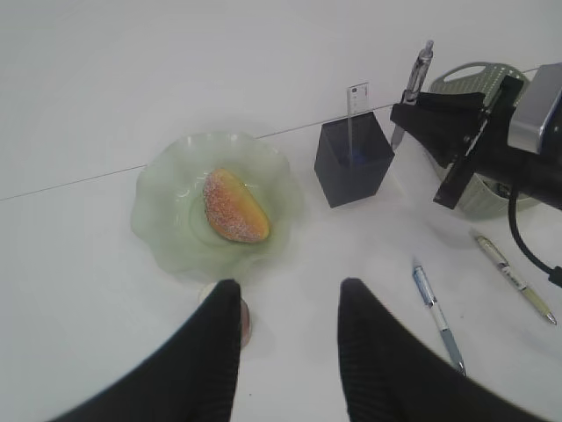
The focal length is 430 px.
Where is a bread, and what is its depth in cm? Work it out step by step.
Position in the image: (234, 214)
Edges: (207, 176), (254, 242)
Size in pixels = √((254 - 207)² + (242 - 176)²) = 81 px
Actual size ≈ 10.7 cm
Distance = focal length × actual size / size in pixels = 430 × 10.7 / 81 = 56.8 cm
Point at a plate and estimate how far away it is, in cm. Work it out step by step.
Position in the image: (169, 219)
Edges: (136, 191), (296, 217)
Size in pixels = √((296 - 136)² + (217 - 191)²) = 162 px
Actual size ≈ 21.2 cm
Distance = focal length × actual size / size in pixels = 430 × 21.2 / 162 = 56.3 cm
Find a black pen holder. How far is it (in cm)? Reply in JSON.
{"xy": [349, 173], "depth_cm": 53.8}
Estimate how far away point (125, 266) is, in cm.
57.5
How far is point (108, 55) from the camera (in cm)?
74.4
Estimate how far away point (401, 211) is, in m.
0.620
